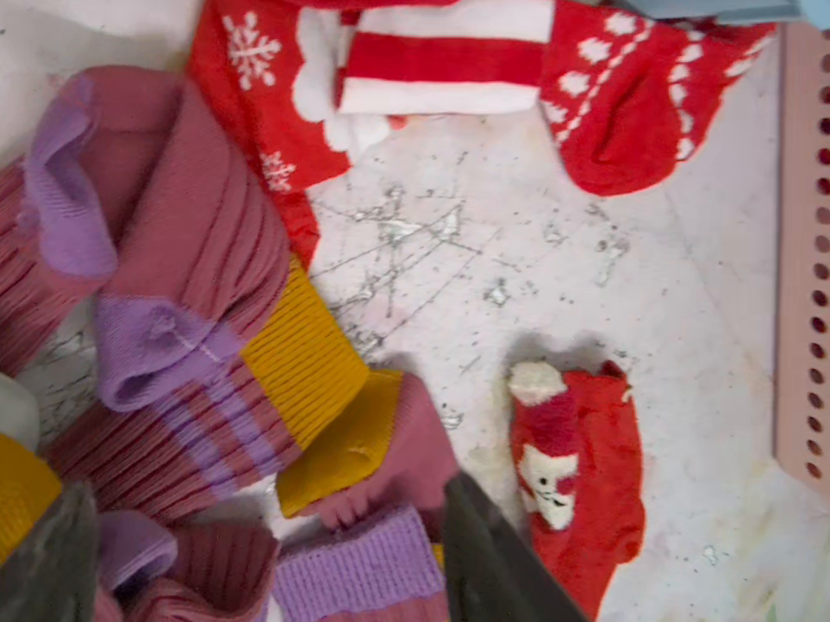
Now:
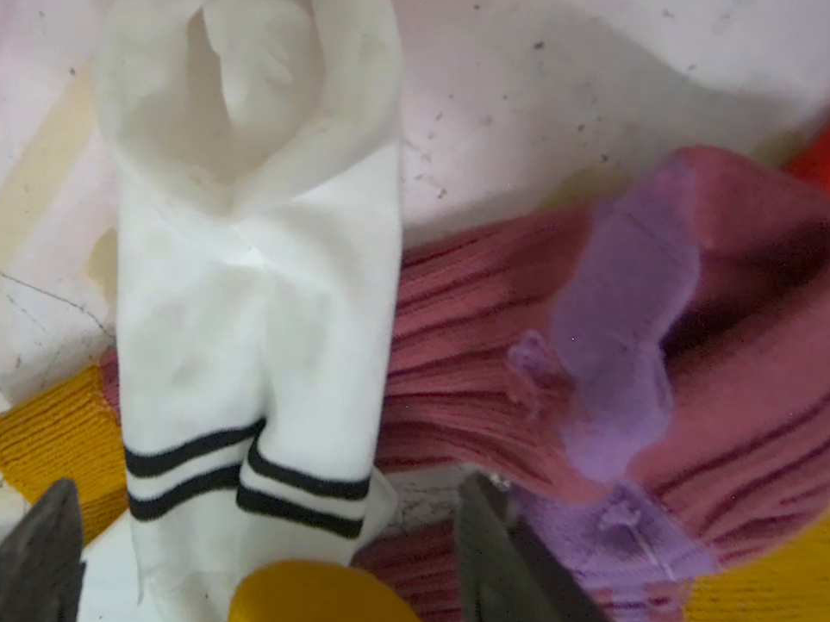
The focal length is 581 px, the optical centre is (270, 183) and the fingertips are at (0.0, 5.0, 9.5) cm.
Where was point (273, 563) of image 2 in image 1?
out of view
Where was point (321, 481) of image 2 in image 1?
out of view
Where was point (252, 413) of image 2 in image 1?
out of view
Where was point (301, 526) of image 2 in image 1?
out of view
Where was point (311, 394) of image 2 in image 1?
out of view
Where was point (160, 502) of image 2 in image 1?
out of view
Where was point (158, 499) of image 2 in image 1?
out of view
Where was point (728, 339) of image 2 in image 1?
[154, 173]
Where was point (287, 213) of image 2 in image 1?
out of view
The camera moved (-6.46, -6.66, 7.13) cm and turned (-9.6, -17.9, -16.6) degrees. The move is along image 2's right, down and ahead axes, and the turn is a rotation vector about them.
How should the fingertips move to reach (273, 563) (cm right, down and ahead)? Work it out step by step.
In image 1: out of view, so can't triangulate
Depth ≈ 13.7 cm
Right of the camera ≈ 0.1 cm
Down from the camera ≈ 8.4 cm
Offset = (right, down, depth) − fingertips = (0.1, 8.4, 13.7) − (0.0, 5.0, 9.5) = (0.1, 3.4, 4.2) cm
Would the fingertips close on that exact spot? no
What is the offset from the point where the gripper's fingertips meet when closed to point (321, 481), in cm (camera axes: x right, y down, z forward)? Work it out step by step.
In image 1: out of view, so can't triangulate
Depth ≈ 13.4 cm
Right of the camera ≈ 1.2 cm
Down from the camera ≈ 6.4 cm
Offset = (right, down, depth) − fingertips = (1.2, 6.4, 13.4) − (0.0, 5.0, 9.5) = (1.2, 1.4, 3.9) cm
Would the fingertips close on that exact spot? no
